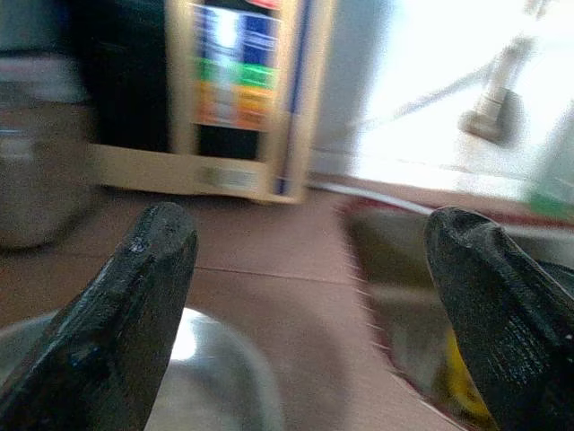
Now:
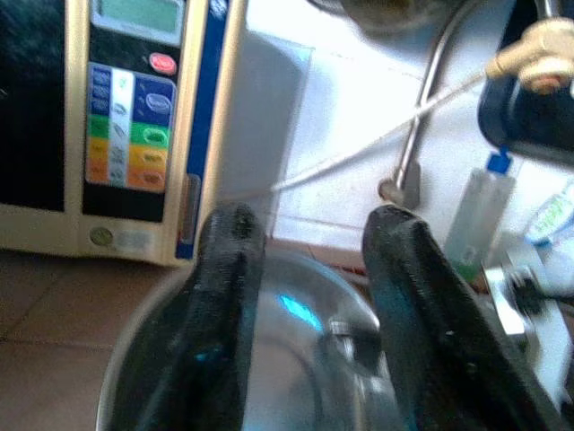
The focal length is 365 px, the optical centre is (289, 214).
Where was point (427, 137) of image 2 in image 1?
[519, 65]
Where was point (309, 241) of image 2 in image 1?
[388, 179]
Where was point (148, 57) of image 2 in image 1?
out of view
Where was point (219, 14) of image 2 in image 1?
out of view
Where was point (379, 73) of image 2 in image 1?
out of view
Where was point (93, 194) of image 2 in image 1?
[201, 135]
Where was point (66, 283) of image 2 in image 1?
hidden
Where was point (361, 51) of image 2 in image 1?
out of view
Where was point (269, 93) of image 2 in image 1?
[350, 28]
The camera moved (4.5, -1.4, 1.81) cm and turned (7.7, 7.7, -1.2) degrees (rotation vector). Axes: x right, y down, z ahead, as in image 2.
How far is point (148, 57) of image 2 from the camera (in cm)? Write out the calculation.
Match in image 1: out of view, so can't triangulate
Estimated depth: about 29.7 cm
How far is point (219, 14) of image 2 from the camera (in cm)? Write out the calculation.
Match in image 1: out of view, so can't triangulate
Estimated depth: about 30.1 cm
